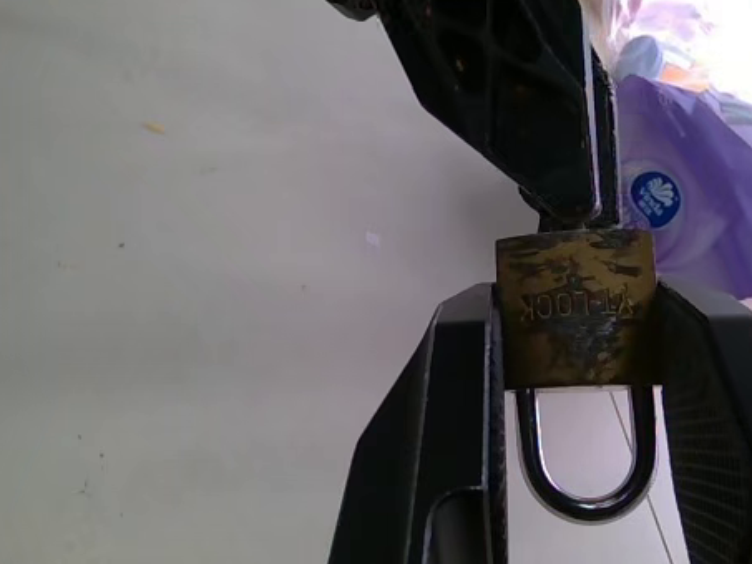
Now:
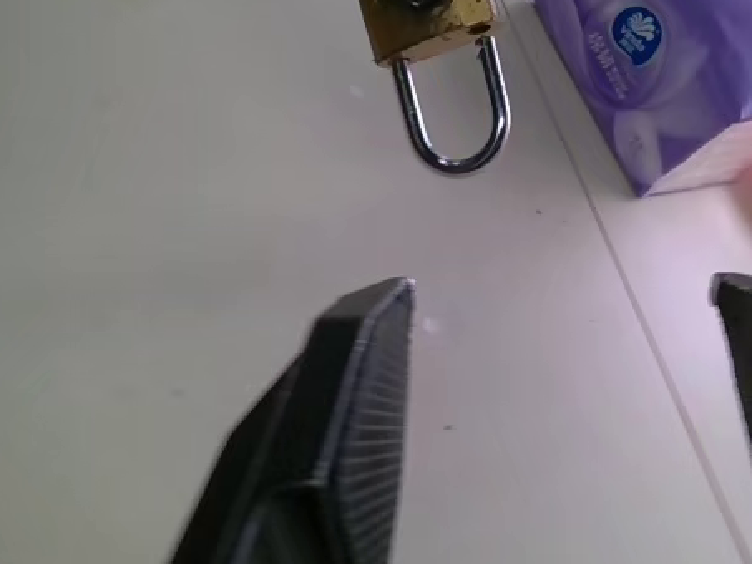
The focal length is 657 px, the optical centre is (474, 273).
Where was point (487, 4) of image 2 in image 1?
moved
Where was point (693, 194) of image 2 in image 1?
hidden
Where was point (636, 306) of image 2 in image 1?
hidden
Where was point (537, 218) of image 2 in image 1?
hidden
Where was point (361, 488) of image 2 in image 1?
on the gripper
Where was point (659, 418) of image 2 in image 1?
out of view
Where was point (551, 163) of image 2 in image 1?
hidden
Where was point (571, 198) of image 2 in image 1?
hidden
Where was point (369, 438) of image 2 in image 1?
on the gripper
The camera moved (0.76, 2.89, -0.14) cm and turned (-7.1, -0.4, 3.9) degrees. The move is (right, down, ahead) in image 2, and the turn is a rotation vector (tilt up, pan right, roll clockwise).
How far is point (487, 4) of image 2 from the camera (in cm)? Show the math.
Same point in image 1: it moved, so can't triangulate
Depth ≈ 12.7 cm
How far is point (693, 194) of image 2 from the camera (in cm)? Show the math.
Same point in image 1: hidden, so can't triangulate
Depth ≈ 36.2 cm
